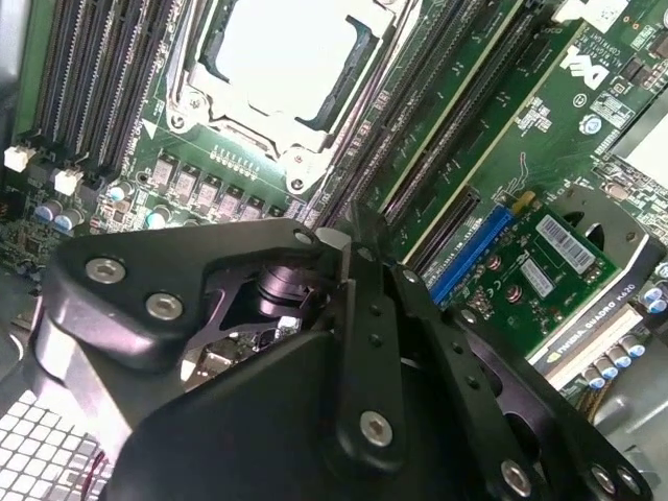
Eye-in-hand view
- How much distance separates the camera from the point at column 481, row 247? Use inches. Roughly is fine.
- 7 in
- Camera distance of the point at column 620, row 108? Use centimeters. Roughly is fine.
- 16 cm
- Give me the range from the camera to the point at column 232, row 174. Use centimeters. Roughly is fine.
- 18 cm
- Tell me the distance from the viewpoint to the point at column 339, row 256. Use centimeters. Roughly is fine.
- 13 cm
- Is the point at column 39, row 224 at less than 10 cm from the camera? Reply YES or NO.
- NO
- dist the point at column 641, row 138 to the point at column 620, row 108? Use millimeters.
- 15 mm
